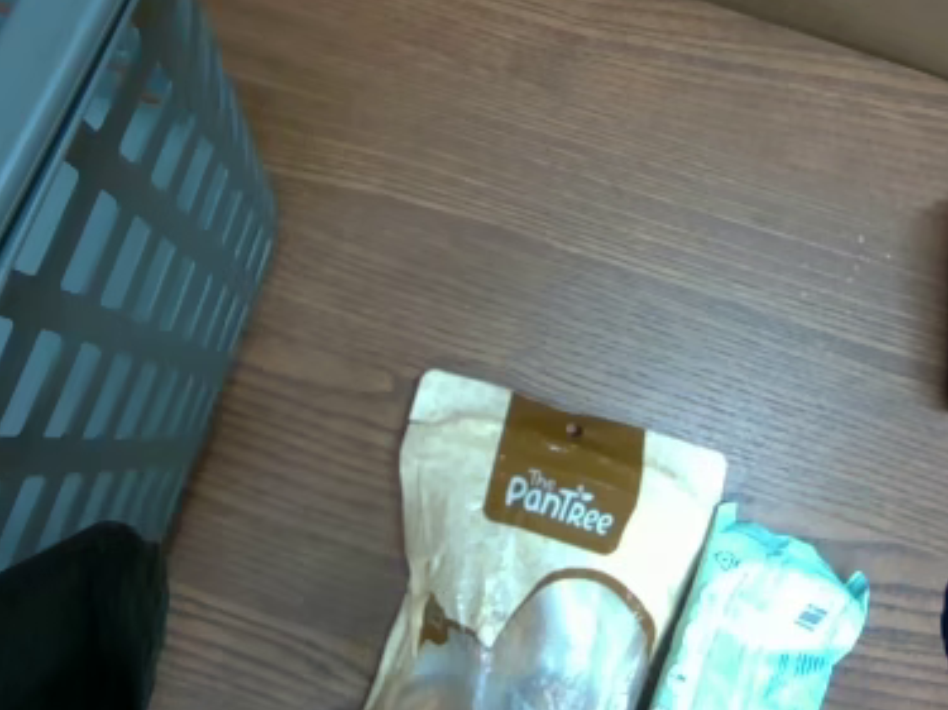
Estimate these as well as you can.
To blur out the teal pack for privacy, which half of the image can stay sharp, right or left? Answer in JSON.
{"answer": "left"}
Sweeping left in the camera image, does the gripper travel toward or away from the teal pack? Answer in JSON.
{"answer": "away from"}
Trimming the image from the top edge downward, which of the Pantree pouch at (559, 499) or the teal pack stays visible longer? Answer in JSON.
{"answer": "the teal pack"}
